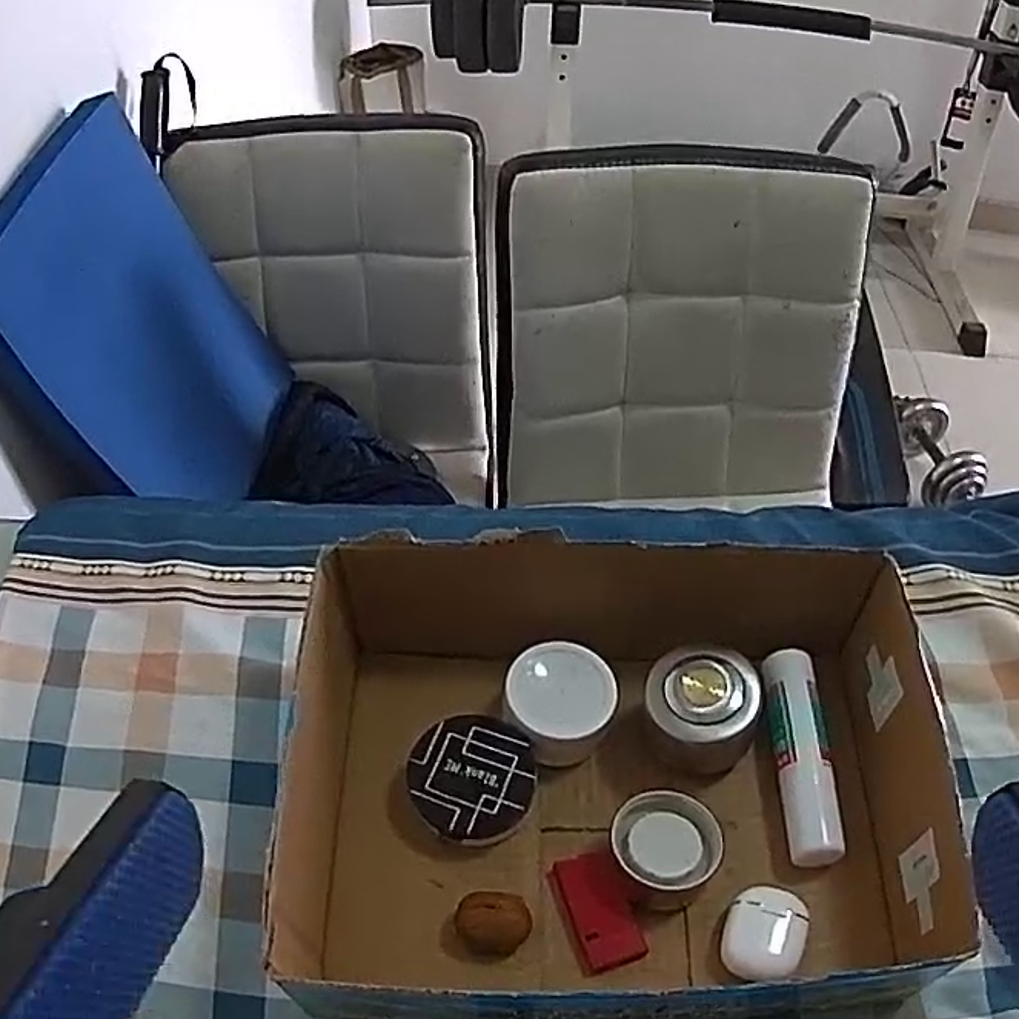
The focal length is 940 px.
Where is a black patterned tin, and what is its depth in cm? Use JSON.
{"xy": [468, 776], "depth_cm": 50.6}
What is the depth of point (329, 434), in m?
1.04
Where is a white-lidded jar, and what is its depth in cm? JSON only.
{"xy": [563, 695], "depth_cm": 53.7}
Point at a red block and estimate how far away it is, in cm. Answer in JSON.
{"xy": [600, 909], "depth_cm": 47.9}
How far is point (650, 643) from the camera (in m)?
0.59
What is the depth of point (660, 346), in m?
0.99
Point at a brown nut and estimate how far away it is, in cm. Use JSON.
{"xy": [491, 922], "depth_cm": 45.3}
